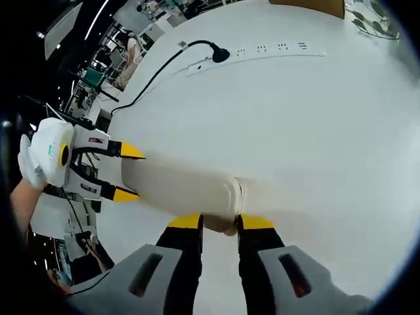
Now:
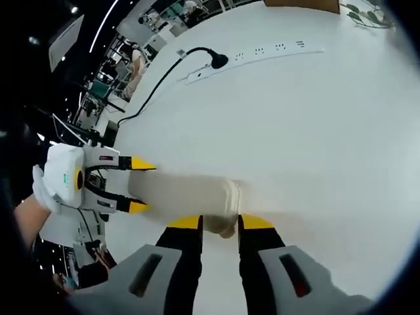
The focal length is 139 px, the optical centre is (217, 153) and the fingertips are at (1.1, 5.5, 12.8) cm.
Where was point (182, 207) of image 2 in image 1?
[179, 202]
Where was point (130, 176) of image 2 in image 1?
[122, 165]
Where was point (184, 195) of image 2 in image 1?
[179, 191]
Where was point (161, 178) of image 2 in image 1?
[155, 170]
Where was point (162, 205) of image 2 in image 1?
[156, 197]
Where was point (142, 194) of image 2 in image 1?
[135, 185]
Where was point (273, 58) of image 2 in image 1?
[275, 56]
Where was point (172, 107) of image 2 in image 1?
[169, 99]
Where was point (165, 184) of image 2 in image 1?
[160, 176]
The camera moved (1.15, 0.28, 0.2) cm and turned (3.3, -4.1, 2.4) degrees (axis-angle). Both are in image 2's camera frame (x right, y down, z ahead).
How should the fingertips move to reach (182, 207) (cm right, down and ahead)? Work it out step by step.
Match in image 1: (179, 202)
Lens distortion: small
Without the rotation = (179, 202) rotated by (-3.3, 4.1, -2.4) degrees = (191, 212)
Shift in x = 191 - 182 = 9 px, too small to triangulate
Depth by eye ≈ 15.1 cm
Right of the camera ≈ -4.1 cm
Down from the camera ≈ 6.4 cm
From the fingertips = (right, down, depth) - fingertips = (-4.1, 6.4, 15.1) - (1.1, 5.5, 12.8) = (-5.2, 0.9, 2.3) cm
Is that point where the fingertips would close? no
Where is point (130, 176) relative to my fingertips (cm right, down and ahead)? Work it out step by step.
Match in image 1: (122, 165)
Lens distortion: too large to triangulate
Depth by eye ≈ 24.5 cm
Right of the camera ≈ -18.0 cm
Down from the camera ≈ 4.8 cm
From the fingertips = (right, down, depth) - fingertips = (-18.0, 4.8, 24.5) - (1.1, 5.5, 12.8) = (-19.1, -0.7, 11.7) cm
Is that point where the fingertips would close? no
